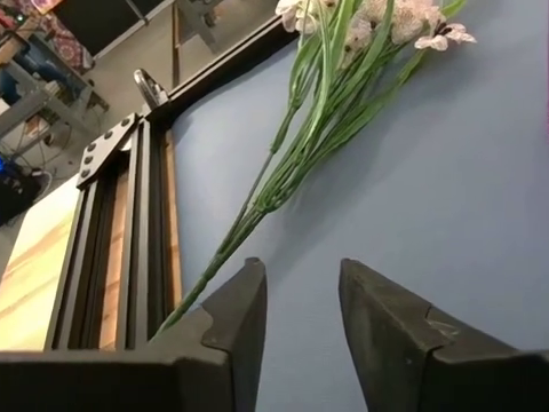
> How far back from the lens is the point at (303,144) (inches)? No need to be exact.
approx. 7 in
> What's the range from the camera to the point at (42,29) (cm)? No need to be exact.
approx. 394 cm
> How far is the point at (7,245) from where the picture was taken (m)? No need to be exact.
approx. 2.44 m
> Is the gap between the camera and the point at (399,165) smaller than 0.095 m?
no
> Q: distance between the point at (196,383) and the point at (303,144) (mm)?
approx. 152 mm
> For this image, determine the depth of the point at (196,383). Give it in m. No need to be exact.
approx. 0.04 m
